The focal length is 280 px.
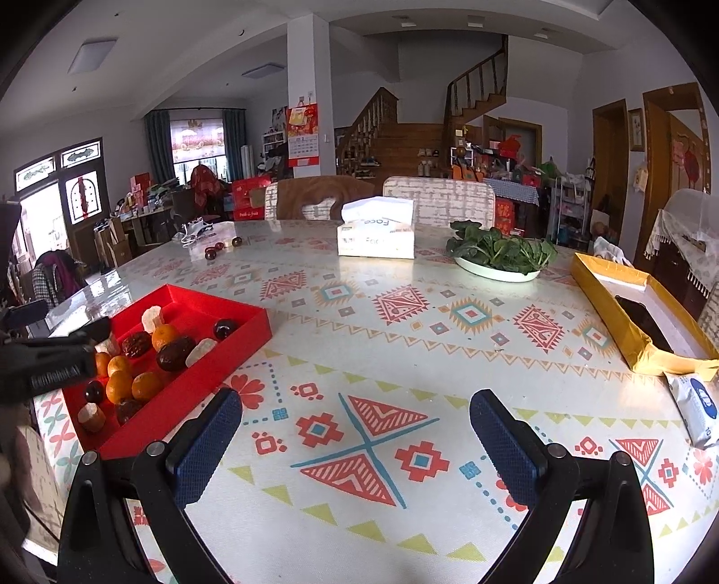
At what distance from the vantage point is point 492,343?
0.881 feet

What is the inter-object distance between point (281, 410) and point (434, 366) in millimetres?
142

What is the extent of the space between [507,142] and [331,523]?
3.37 metres

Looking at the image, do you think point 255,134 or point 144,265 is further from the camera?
point 255,134

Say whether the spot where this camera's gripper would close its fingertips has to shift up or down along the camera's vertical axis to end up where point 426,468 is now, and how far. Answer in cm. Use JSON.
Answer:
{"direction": "down", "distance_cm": 6.9}

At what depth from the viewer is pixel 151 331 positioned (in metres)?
0.31

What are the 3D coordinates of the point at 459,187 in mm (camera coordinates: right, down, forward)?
(370, -435, 858)

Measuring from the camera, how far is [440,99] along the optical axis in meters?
3.65

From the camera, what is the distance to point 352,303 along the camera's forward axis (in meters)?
0.36

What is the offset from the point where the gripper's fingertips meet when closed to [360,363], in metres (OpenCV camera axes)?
(0.004, 0.014, 0.129)

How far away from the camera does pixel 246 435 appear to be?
187 millimetres

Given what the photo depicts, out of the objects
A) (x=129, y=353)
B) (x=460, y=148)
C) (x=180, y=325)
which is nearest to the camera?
(x=129, y=353)

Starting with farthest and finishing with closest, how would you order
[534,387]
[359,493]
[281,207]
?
1. [281,207]
2. [534,387]
3. [359,493]

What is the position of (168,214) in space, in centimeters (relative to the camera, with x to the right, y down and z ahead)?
(-254.5, -131.8, 297.8)

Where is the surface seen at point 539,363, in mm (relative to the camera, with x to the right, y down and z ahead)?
(189, 54, 234)

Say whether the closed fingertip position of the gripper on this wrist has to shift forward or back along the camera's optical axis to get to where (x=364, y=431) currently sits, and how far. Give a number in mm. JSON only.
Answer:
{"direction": "forward", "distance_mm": 61}

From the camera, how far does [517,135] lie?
221.1 cm

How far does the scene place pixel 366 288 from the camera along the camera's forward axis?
0.40 meters

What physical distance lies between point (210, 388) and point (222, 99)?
7.60m

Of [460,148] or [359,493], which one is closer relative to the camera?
[359,493]

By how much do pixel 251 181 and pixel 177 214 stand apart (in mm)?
1245

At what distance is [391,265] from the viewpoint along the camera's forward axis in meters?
0.47

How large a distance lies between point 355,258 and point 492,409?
0.45 meters

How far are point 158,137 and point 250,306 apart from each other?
6.30 m

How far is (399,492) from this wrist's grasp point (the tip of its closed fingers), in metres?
0.09

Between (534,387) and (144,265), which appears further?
(144,265)

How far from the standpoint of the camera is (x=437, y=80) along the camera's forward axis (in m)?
3.50
